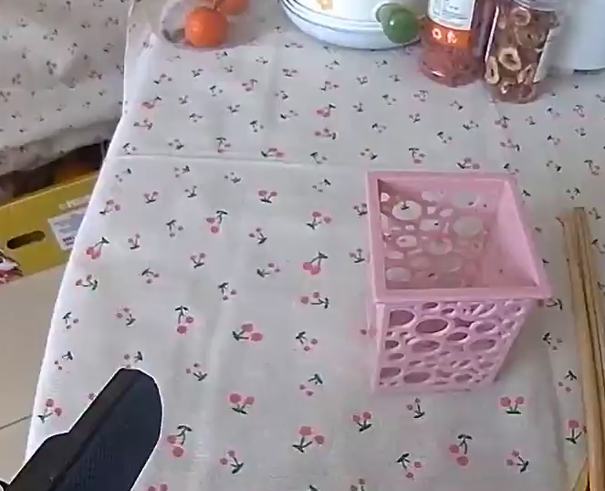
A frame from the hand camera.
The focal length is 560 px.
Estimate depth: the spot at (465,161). 16.6 in
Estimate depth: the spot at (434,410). 11.6 in
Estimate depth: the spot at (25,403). 24.6 in
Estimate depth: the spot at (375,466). 10.8 in
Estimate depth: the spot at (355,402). 11.8 in
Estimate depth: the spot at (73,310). 13.4 in
